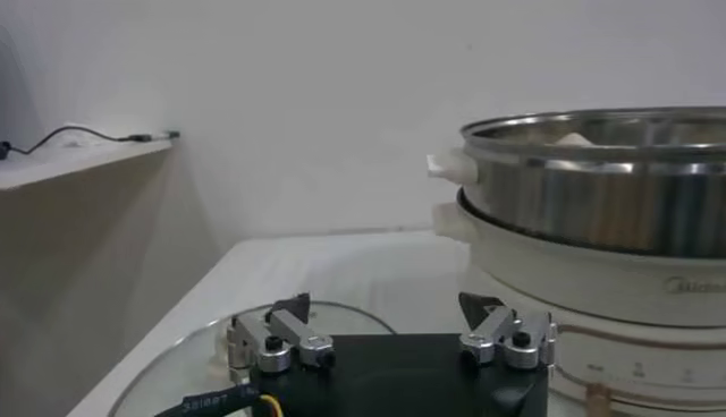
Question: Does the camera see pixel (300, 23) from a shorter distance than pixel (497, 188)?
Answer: no

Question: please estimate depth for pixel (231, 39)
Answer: 64.4 cm

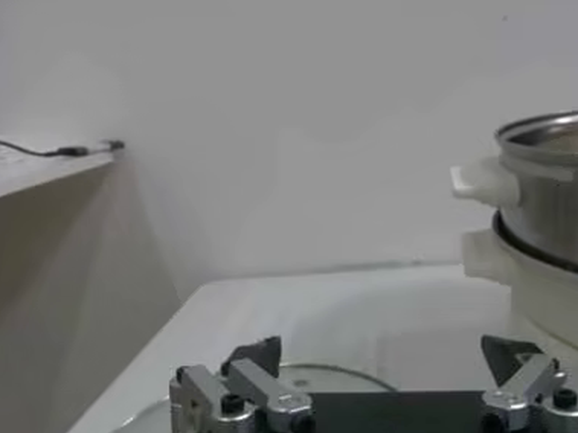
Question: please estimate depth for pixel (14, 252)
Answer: 84.6 cm

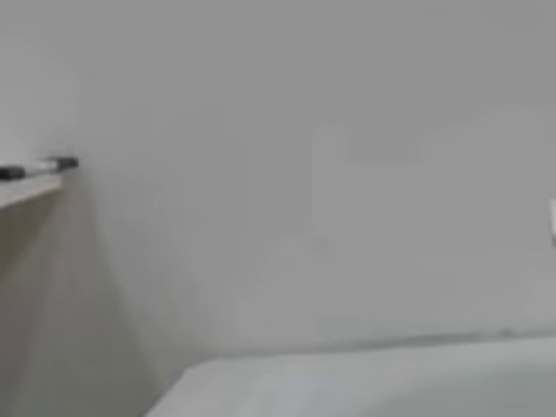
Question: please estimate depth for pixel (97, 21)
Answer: 74.9 cm

